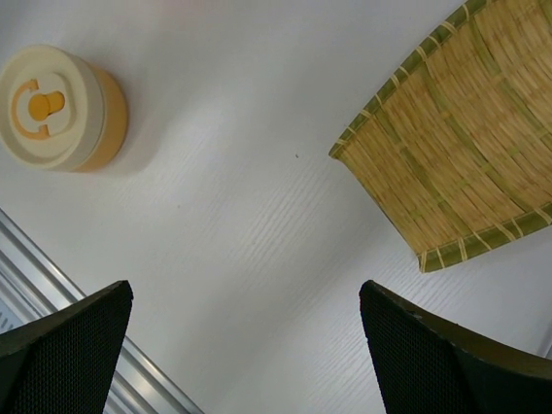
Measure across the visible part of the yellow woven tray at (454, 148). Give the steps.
True span ≈ 18.3 cm
Opposite edges: (447, 18), (447, 265)
Apparent span = 265 - 18 = 247 px
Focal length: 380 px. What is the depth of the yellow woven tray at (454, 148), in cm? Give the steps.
Distance from the camera = focal length · true span / apparent span = 380 · 18.3 / 247 = 28.2 cm
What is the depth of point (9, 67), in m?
0.36
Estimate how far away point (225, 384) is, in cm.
39.5
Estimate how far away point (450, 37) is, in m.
0.28
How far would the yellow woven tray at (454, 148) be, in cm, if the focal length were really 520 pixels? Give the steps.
Distance from the camera = focal length · true span / apparent span = 520 · 18.3 / 247 = 38.5 cm
